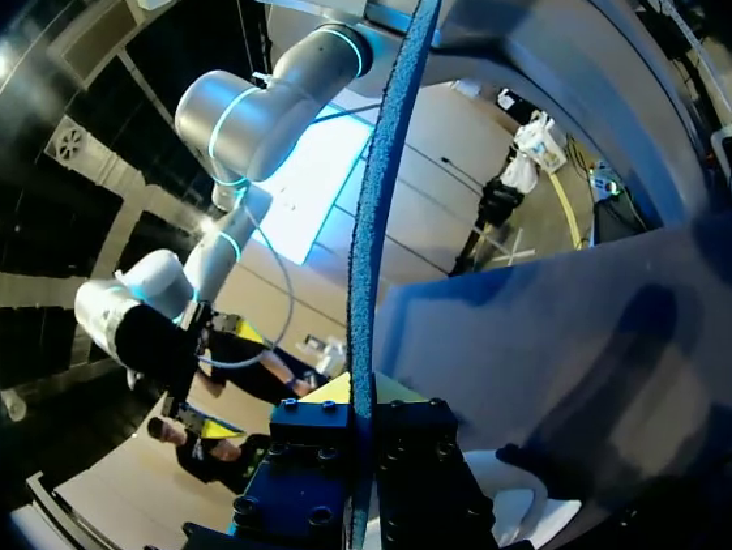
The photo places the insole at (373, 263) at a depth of 0.07 m.
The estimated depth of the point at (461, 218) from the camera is 2.26 m.
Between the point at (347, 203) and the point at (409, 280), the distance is 0.80 m.
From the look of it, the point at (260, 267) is 2.16 m from the camera.
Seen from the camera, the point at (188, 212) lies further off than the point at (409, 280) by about 1.97 m.
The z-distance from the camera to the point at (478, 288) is 0.46 m.
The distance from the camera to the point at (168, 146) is 3.39 m.
